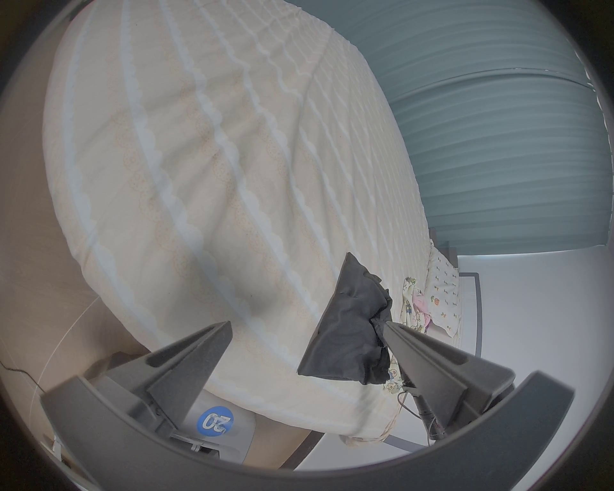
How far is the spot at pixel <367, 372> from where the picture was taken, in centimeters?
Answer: It's roughly 31.3 cm from the lens.
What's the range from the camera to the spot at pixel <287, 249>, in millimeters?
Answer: Its depth is about 208 mm.
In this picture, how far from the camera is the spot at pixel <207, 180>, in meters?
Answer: The spot at pixel <207, 180> sits about 0.138 m away.
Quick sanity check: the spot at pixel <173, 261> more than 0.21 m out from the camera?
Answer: no
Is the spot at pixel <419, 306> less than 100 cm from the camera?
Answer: yes
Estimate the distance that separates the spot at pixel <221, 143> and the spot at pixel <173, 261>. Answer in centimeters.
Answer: My estimate is 12.7 cm.
